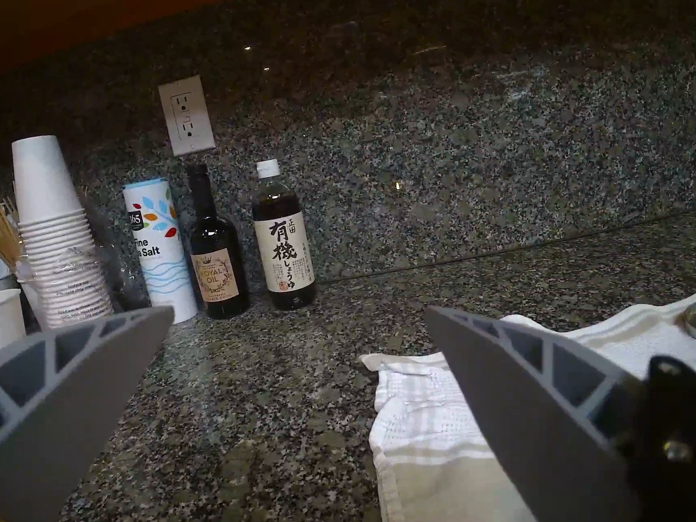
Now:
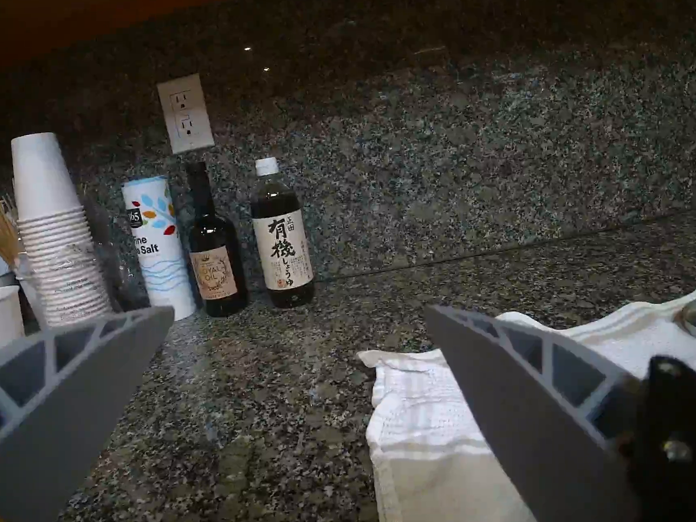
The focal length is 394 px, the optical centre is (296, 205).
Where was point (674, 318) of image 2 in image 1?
[676, 320]
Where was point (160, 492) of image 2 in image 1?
[163, 497]
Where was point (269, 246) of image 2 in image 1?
[270, 248]
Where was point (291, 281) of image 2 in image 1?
[293, 283]
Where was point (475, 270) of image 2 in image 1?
[476, 272]
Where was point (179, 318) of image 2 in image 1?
[180, 320]
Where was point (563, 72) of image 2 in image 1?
[564, 72]
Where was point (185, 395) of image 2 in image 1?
[188, 398]
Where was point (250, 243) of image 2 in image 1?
[251, 245]
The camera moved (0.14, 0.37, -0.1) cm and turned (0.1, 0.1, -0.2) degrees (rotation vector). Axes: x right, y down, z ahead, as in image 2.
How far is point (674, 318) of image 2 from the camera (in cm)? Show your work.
Match in image 1: (676, 320)
Lens distortion: too large to triangulate
Depth ≈ 29.3 cm
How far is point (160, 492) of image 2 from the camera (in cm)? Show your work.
Match in image 1: (163, 497)
Lens distortion: too large to triangulate
Depth ≈ 24.4 cm
